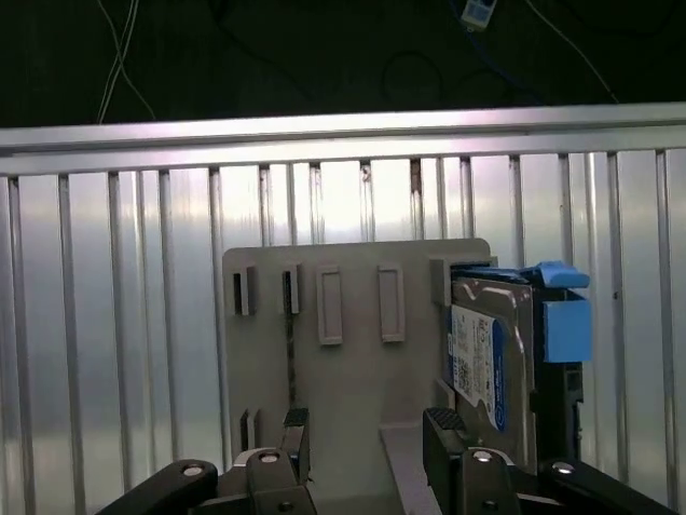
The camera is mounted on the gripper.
Depth estimate for the disk at (484, 366), please.
approx. 24.1 cm
Estimate depth: the spot at pixel (210, 116).
approx. 118.7 cm
Taking the spot at pixel (472, 373) as the reference, how far behind it is the spot at pixel (677, 192) in depth?
approx. 8.3 cm
